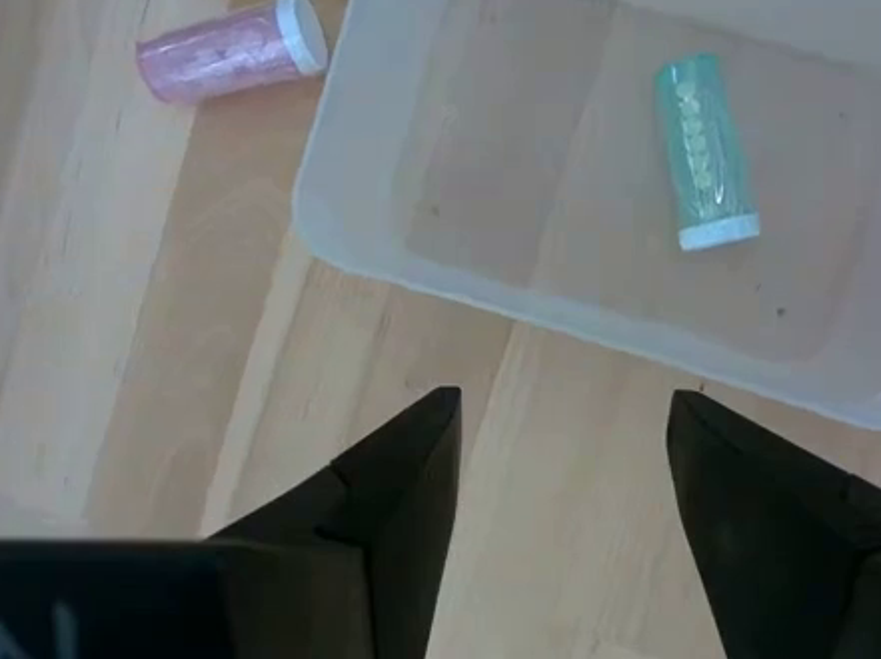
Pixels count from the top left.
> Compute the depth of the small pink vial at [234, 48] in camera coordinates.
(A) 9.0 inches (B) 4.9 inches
A
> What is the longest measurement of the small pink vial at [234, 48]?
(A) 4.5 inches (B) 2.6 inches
B
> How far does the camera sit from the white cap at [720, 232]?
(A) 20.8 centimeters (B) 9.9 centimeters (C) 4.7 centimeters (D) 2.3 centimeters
A
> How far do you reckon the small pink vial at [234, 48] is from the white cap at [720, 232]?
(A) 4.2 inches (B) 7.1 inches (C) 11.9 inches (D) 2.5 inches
B
